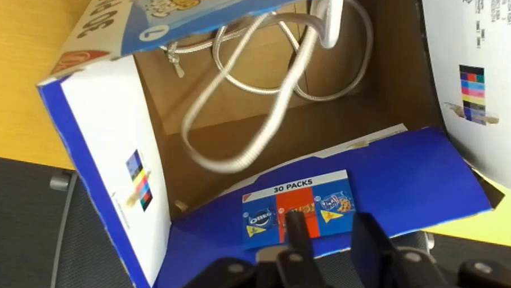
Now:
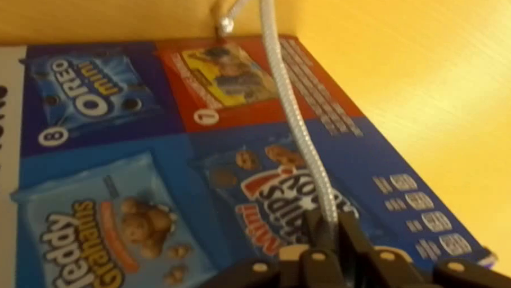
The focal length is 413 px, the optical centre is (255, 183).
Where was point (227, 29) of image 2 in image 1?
out of view
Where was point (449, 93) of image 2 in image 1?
out of view
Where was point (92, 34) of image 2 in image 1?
out of view
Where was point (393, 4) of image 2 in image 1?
out of view
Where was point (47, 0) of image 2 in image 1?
out of view
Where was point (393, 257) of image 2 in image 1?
on the gripper
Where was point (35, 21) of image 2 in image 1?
out of view
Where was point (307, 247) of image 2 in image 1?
on the gripper
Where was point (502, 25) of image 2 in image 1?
out of view
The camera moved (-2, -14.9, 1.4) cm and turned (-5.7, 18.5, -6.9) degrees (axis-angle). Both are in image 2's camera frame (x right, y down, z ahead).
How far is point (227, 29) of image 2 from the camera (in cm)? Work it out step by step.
Match in image 1: out of view, so can't triangulate
Depth by eye ≈ 30.9 cm
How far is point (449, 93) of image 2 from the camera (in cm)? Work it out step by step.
Match in image 1: out of view, so can't triangulate
Depth by eye ≈ 43.8 cm
